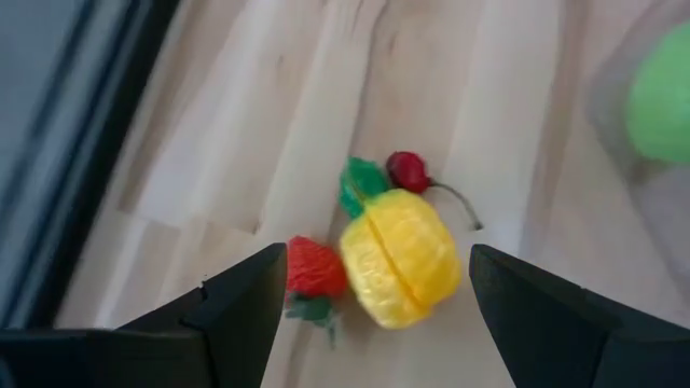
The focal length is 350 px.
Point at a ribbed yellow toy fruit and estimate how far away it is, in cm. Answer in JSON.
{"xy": [401, 259], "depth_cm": 13.4}
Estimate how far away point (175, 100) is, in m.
0.211
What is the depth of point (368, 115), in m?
0.195
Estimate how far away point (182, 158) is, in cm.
20.3
